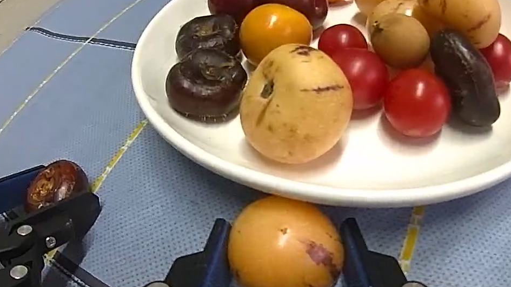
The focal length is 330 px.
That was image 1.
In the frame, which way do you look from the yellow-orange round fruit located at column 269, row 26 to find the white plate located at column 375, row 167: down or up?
down
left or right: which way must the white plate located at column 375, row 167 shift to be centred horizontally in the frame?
left
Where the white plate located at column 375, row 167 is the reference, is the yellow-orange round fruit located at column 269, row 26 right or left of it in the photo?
left
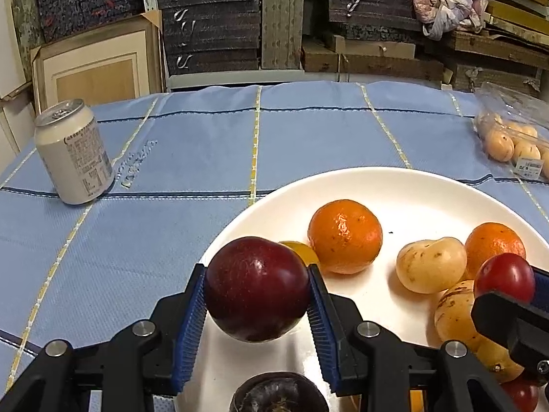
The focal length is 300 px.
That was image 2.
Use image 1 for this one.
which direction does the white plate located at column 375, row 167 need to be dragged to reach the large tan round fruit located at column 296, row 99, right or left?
left
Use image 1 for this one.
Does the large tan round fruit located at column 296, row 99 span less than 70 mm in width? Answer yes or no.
yes
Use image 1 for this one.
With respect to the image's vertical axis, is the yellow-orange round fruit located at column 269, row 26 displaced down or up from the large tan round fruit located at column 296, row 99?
up
